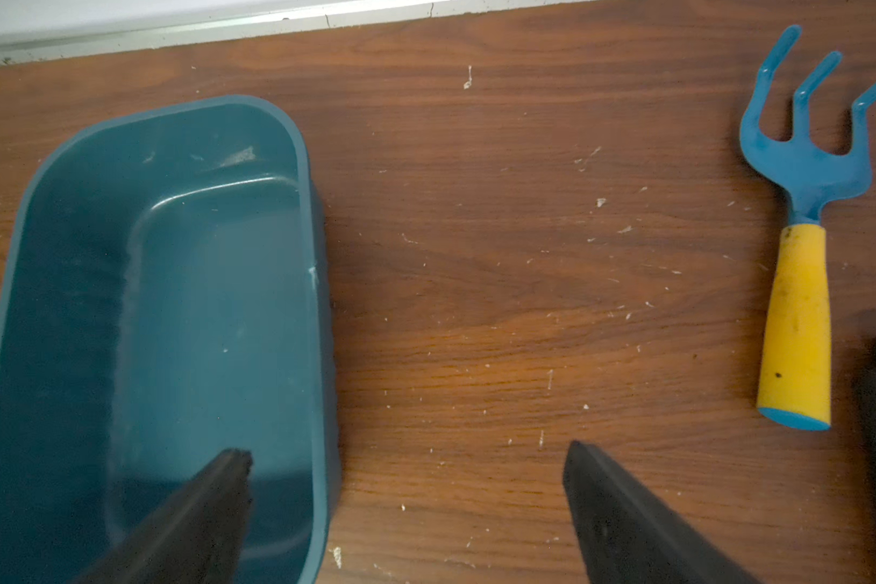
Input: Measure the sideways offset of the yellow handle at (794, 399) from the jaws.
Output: Lining my fingers up with the yellow handle at (794, 399) takes a sideways move of 0.190 m to the right.
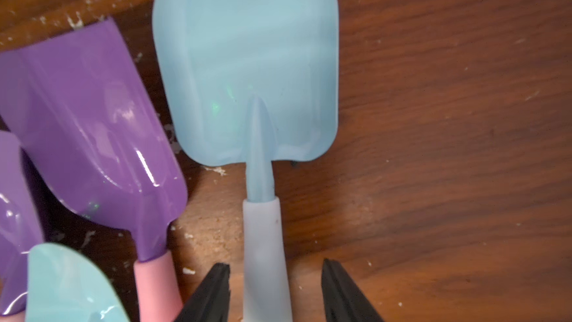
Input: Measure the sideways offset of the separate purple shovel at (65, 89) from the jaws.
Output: Lining my fingers up with the separate purple shovel at (65, 89) takes a sideways move of 0.091 m to the left.
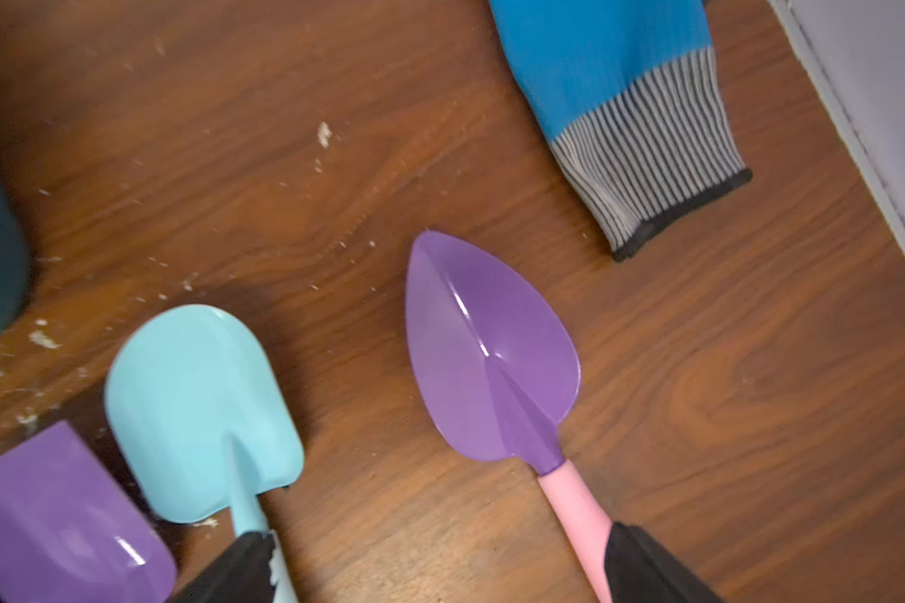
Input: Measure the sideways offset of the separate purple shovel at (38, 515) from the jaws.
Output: Lining my fingers up with the separate purple shovel at (38, 515) takes a sideways move of 0.180 m to the left.
